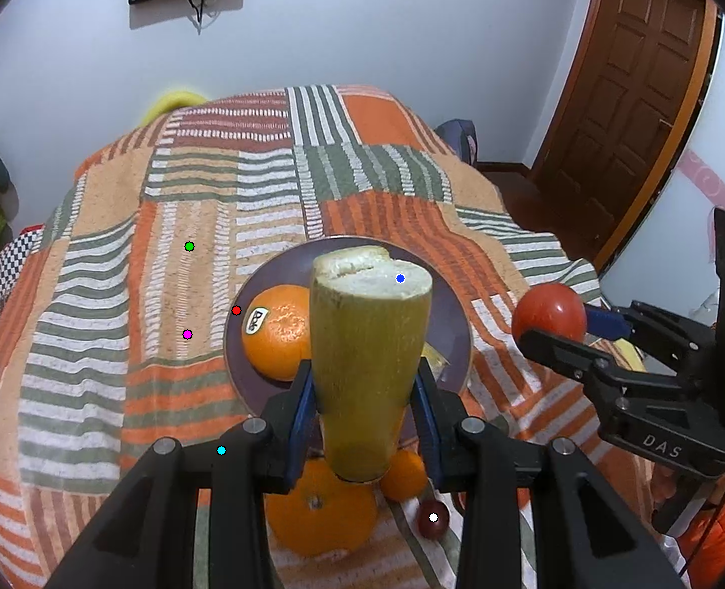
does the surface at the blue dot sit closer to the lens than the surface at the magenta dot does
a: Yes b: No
a
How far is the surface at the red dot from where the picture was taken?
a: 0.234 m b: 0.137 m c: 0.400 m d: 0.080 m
a
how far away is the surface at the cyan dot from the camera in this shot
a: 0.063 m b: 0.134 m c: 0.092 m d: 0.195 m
a
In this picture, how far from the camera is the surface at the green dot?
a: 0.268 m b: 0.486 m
a
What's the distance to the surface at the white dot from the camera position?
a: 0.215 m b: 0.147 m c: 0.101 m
b
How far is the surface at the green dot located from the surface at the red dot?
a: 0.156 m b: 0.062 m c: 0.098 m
c
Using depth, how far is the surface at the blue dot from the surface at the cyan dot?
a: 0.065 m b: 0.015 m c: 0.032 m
a
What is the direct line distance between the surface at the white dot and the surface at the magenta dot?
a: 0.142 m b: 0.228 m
b
